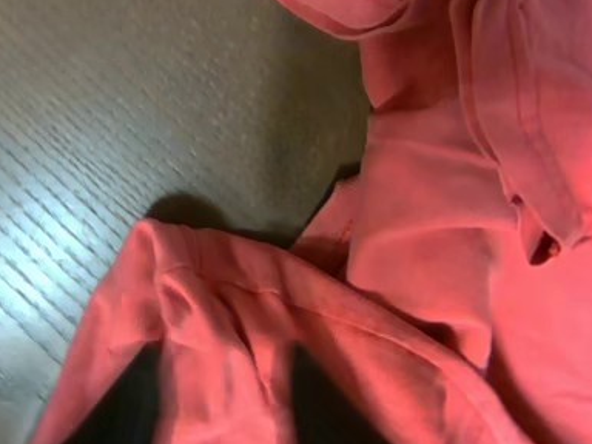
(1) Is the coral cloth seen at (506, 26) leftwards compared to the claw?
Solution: no
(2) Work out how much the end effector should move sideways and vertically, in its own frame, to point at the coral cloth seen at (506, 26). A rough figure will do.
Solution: The in-plane displacement from the gripper axis to the coral cloth seen at (506, 26) amounts to 3 in right and 2 in up.
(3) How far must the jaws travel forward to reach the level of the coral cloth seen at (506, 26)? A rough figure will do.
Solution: The coral cloth seen at (506, 26) lies ahead of the gripper tips, along the gripper axis, by 3 in.
